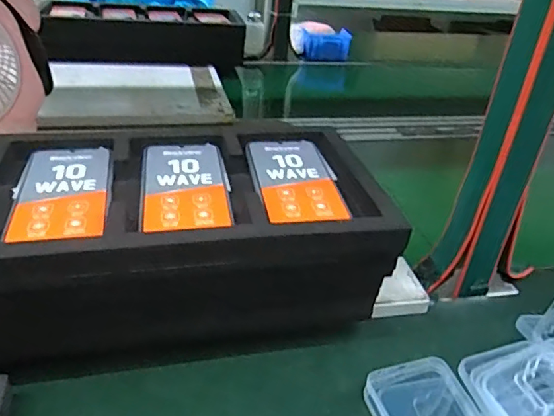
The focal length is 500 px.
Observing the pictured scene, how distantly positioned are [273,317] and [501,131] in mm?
281

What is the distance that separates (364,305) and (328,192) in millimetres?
116

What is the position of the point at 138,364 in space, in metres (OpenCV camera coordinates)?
(-0.131, 0.148, 0.475)

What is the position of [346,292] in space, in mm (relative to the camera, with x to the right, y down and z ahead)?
(65, 79, 472)

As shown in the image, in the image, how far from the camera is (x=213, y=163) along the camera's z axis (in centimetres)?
52.7

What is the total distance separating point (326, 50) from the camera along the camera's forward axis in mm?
1401

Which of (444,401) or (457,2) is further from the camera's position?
(457,2)

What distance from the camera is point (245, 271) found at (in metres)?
0.428

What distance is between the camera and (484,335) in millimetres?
564

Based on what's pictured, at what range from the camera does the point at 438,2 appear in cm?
224.9

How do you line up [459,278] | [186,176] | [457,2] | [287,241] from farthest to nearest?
1. [457,2]
2. [459,278]
3. [186,176]
4. [287,241]

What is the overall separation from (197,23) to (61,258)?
0.969 m

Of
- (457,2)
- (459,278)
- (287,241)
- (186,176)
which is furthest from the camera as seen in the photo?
(457,2)

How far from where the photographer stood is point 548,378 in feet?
1.467

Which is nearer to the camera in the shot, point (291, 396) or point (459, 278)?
point (291, 396)

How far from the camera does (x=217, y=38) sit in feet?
4.008

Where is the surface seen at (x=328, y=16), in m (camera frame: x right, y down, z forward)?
(0.236, -0.882, 2.333)

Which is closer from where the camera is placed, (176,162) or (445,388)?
(445,388)

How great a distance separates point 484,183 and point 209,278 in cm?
29.0

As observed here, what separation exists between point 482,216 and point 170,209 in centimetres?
31.3

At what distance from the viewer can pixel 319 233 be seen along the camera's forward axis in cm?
41.3

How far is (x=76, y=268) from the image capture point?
376 mm

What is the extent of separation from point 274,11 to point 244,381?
107.8 cm
